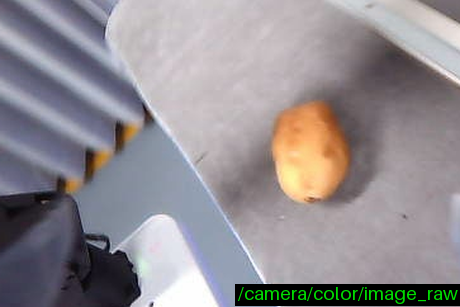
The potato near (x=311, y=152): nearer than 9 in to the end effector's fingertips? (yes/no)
no
